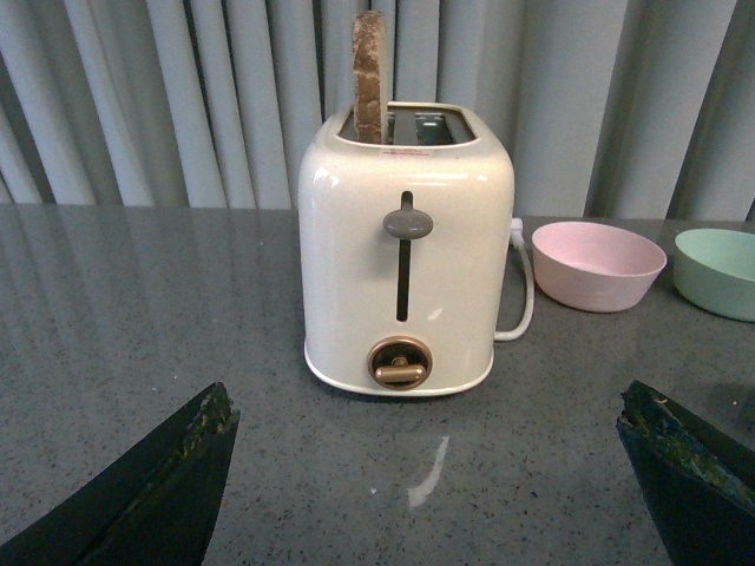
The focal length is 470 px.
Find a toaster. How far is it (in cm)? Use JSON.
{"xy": [405, 217], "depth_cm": 22.6}
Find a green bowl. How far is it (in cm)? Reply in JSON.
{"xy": [714, 288], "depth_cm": 41.1}
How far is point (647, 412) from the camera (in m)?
0.09
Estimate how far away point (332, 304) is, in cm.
27.7
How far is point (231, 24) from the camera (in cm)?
51.9
